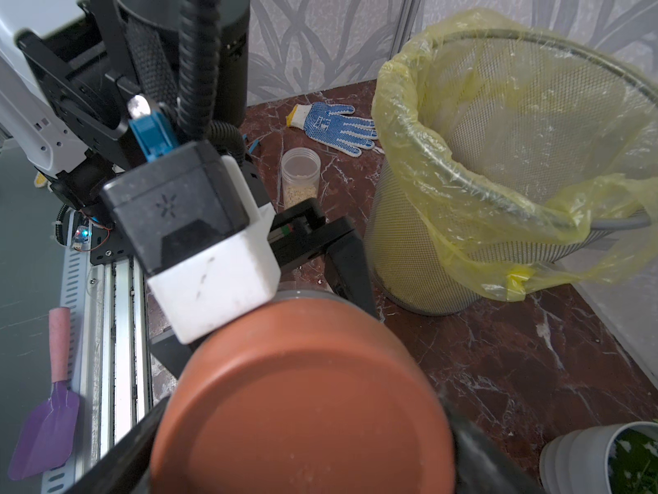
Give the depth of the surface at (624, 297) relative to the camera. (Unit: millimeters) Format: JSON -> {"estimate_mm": 500}
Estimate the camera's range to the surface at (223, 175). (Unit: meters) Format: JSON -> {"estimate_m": 0.074}
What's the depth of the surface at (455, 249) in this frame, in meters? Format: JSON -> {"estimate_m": 0.292}
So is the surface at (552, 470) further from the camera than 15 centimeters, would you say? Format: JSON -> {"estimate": true}
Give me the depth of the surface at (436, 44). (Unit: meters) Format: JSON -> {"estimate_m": 0.331}
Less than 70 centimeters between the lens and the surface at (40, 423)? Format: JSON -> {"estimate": true}
